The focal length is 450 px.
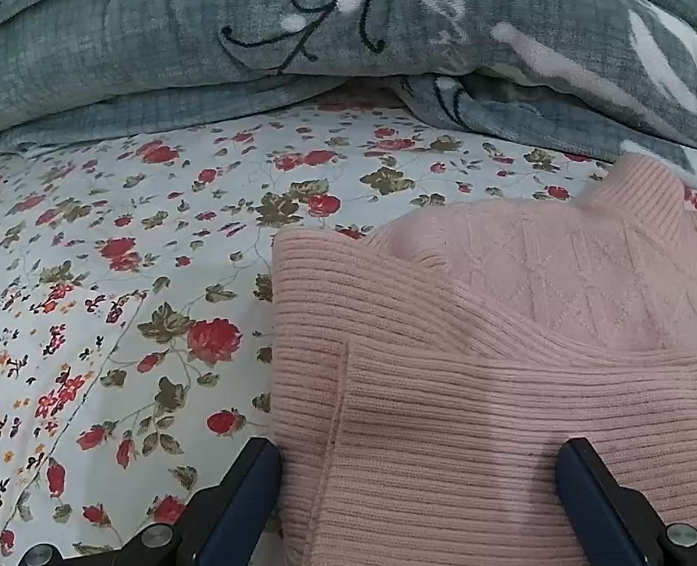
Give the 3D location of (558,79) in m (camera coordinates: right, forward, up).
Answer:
(0.121, 0.230, 0.127)

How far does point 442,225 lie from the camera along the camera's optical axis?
6.97 inches

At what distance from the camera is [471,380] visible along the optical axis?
0.108 m

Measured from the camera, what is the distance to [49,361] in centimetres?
14.2

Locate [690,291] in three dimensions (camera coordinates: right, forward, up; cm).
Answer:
(14.6, 15.3, 0.0)

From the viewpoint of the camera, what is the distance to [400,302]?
127mm

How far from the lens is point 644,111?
22.5cm

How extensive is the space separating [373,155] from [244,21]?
4.70 inches

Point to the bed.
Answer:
(23, 333)

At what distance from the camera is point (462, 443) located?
9.9cm

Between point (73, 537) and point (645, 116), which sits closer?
point (73, 537)

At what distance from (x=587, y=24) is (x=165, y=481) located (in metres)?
0.293

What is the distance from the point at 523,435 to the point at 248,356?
0.092 metres

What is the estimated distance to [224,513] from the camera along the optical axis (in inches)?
3.05

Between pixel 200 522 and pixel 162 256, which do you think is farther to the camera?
pixel 162 256

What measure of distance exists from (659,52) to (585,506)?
0.266m

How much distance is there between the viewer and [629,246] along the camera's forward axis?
0.553ft

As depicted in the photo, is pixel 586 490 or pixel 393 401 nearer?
pixel 586 490
